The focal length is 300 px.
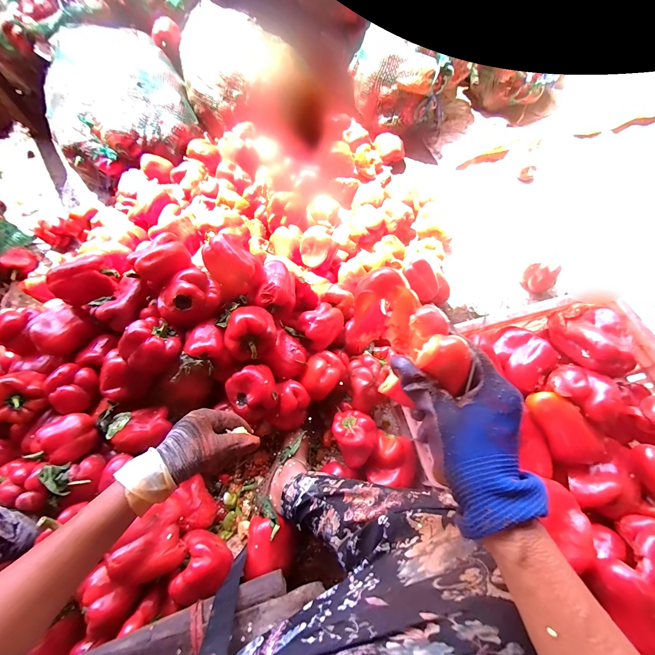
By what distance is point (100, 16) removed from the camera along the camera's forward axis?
102.0 cm

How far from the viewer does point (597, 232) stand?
889 mm

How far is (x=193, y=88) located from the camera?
3.243 feet

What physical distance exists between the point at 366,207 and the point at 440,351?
0.74 m

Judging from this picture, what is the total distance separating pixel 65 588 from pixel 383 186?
3.472 feet

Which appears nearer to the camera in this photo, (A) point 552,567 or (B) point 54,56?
(A) point 552,567

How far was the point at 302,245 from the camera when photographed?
71.4cm

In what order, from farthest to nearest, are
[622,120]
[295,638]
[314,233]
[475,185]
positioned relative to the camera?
[622,120], [475,185], [314,233], [295,638]

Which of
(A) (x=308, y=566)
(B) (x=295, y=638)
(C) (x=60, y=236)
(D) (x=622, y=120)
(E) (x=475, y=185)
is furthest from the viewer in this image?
(D) (x=622, y=120)

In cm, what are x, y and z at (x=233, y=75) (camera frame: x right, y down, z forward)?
(-30.0, -80.3, 95.0)

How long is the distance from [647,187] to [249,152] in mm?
1268

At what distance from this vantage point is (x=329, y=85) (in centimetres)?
114.3

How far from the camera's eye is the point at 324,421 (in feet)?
2.12

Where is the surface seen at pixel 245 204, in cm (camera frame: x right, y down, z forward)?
(-21.4, -31.9, 77.7)

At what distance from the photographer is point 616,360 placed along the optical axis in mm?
405

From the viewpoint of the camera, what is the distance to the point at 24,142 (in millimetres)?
1170

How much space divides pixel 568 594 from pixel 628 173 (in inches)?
53.11

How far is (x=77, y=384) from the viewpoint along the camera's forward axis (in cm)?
55.7

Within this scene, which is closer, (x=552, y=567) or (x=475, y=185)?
(x=552, y=567)

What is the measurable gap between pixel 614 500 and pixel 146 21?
1.87m

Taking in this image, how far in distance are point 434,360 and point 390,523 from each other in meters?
0.21

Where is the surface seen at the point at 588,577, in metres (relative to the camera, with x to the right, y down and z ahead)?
(0.296, 0.283, 0.338)
